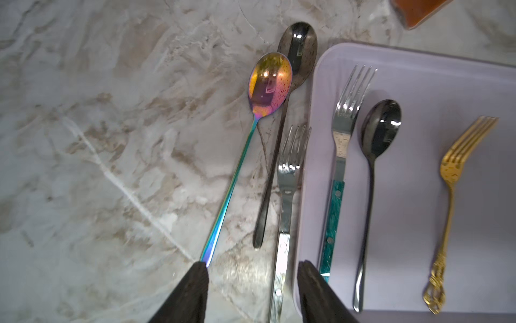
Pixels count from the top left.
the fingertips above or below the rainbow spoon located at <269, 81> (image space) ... below
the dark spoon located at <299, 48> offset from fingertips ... right 4.2 cm, up 10.5 cm, forward 14.0 cm
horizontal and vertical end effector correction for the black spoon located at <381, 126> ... right 12.3 cm, up 4.2 cm
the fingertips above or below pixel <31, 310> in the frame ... above
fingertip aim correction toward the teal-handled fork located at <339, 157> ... right 9.0 cm, up 1.1 cm
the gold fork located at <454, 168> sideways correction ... right 22.2 cm
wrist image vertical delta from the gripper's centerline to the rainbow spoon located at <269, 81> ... up 7.9 cm
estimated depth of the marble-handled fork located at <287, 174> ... 19.2 cm
